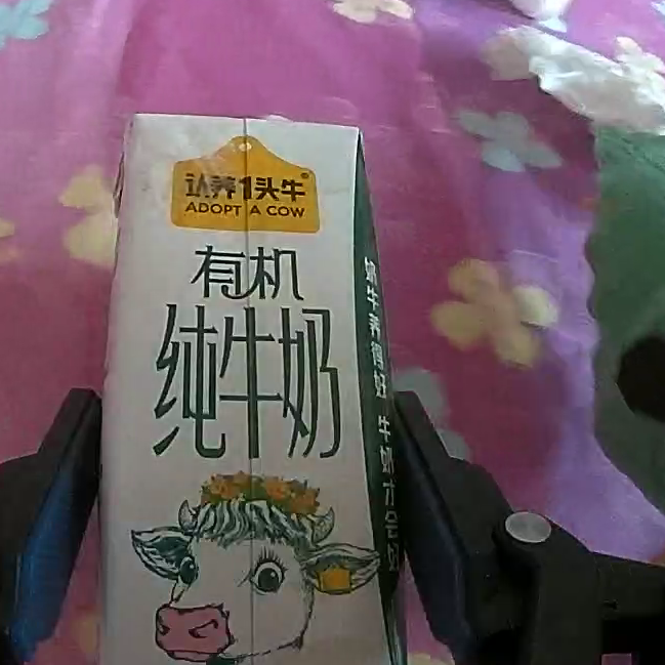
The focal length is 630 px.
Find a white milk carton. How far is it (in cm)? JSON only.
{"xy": [252, 620], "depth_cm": 8.2}
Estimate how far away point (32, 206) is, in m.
0.18
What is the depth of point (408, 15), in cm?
26.4
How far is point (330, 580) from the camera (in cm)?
8.5
